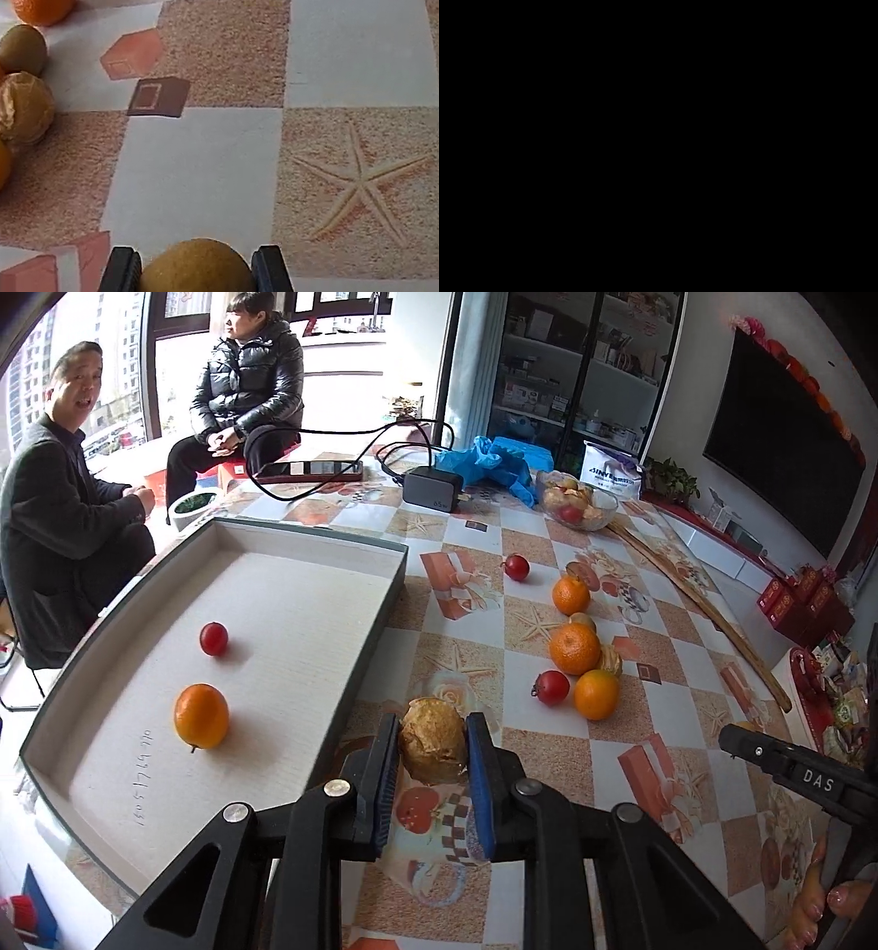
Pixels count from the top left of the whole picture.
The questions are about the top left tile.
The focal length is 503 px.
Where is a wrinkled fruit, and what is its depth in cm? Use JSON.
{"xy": [23, 106], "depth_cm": 19.8}
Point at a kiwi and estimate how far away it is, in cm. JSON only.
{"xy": [21, 48], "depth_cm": 22.3}
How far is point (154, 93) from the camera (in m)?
0.210
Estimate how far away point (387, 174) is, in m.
0.163
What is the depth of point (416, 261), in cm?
14.4
